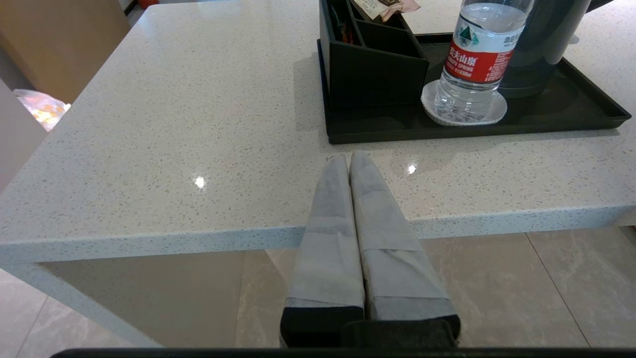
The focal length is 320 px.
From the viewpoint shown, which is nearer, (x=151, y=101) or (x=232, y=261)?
(x=151, y=101)

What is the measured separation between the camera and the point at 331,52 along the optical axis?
36.2cm

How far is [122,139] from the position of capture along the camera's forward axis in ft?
1.32

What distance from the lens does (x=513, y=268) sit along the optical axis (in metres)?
1.18

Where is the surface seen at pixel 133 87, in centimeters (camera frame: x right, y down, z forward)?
(-27.6, -14.6, 48.3)

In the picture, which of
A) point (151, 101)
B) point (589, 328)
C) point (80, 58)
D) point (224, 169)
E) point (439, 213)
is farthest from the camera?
point (80, 58)

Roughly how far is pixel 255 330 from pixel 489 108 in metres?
0.99

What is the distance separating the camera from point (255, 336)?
1054 mm

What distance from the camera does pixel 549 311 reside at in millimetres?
1073

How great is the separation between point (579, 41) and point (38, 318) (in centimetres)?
172.7

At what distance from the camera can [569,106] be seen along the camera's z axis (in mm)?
408

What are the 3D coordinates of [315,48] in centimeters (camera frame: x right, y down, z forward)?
(-0.3, -22.9, 54.4)

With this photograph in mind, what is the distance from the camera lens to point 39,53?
1769 mm

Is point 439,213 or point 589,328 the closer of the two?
point 439,213

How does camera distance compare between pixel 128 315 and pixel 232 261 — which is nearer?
pixel 128 315

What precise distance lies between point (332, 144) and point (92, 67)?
2.51m

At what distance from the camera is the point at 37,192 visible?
35.2 cm

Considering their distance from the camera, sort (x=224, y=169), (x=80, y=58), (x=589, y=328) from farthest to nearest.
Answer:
(x=80, y=58) → (x=589, y=328) → (x=224, y=169)

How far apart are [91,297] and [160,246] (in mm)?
193

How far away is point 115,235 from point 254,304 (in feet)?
2.93

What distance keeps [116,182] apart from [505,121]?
0.46 m

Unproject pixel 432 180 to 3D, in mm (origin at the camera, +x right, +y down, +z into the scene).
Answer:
(121, -4, 340)

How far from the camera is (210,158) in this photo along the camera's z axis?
374 millimetres
